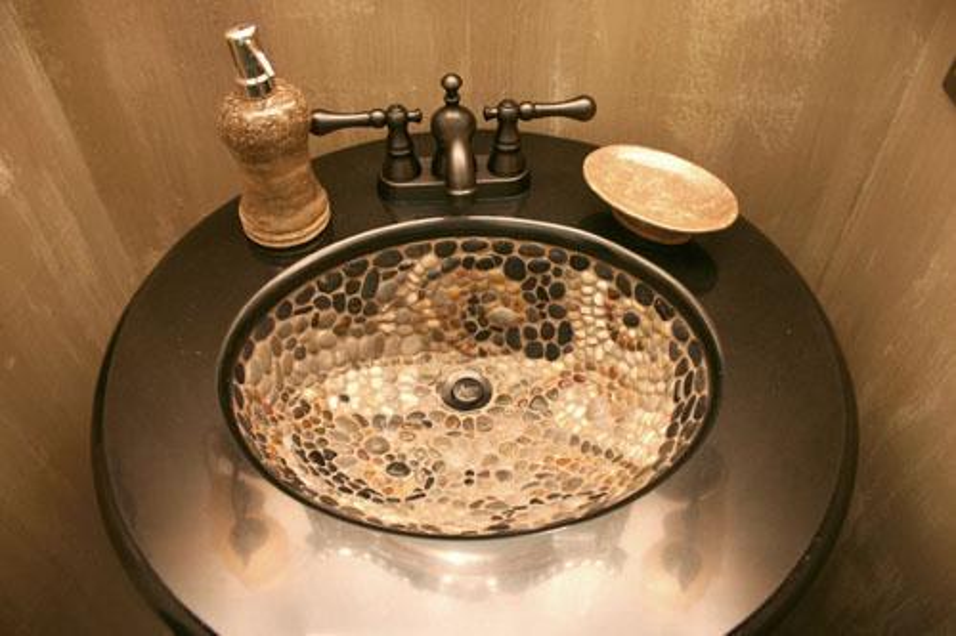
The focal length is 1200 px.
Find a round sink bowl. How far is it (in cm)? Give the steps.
Pixel: (471, 379)
Edge pixels: (218, 382), (719, 367)
Size in pixels = √((719 - 218)² + (382 - 367)²) = 501 px
Physical size ≈ 46.7 cm
Depth = focal length × physical size / size in pixels = 1200 × 46.7 / 501 = 111.9 cm
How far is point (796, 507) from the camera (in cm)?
90.8
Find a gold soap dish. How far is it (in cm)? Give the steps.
Pixel: (660, 193)
Edge pixels: (584, 165), (733, 220)
Size in pixels = √((733 - 584)² + (220 - 165)²) = 159 px
Physical size ≈ 14.8 cm
Depth = focal length × physical size / size in pixels = 1200 × 14.8 / 159 = 111.7 cm
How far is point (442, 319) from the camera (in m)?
1.18
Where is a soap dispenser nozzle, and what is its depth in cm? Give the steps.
Pixel: (251, 62)
Edge pixels: (238, 25), (264, 96)
Size in pixels = √((264 - 238)² + (96 - 25)²) = 76 px
Physical size ≈ 6.2 cm
Depth = focal length × physical size / size in pixels = 1200 × 6.2 / 76 = 97.9 cm
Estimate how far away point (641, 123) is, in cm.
126.5
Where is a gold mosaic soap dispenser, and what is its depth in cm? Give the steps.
Pixel: (270, 149)
Edge pixels: (241, 25), (293, 245)
Size in pixels = √((293 - 241)² + (245 - 25)²) = 226 px
Physical size ≈ 19.3 cm
Depth = focal length × physical size / size in pixels = 1200 × 19.3 / 226 = 102.5 cm
